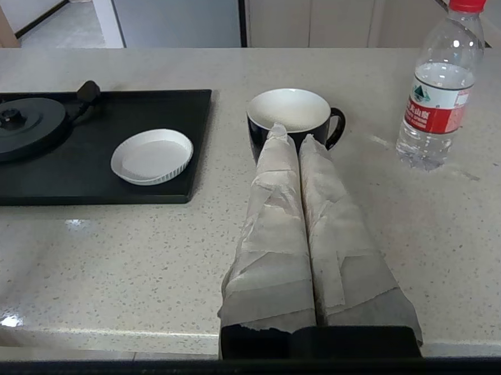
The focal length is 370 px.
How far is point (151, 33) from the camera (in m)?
1.89
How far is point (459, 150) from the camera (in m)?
0.47
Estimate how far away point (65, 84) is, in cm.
61.5
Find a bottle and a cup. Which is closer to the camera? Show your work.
Bottle: pixel (439, 84), depth: about 37.0 cm
Cup: pixel (292, 114), depth: about 42.1 cm
Comparison: 37.0 < 42.1
Closer: bottle
